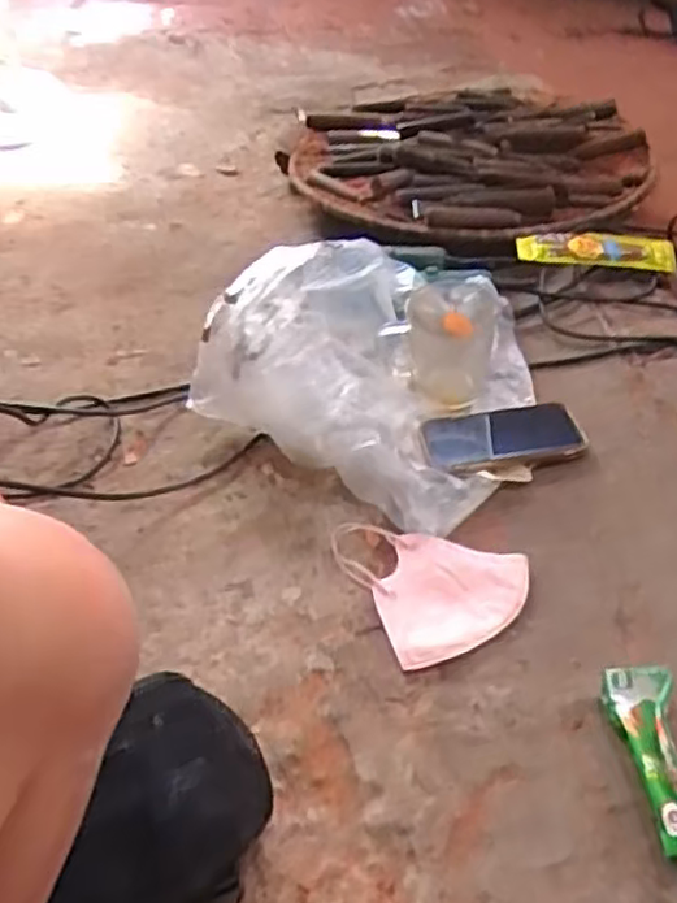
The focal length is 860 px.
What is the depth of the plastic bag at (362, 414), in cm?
83.0
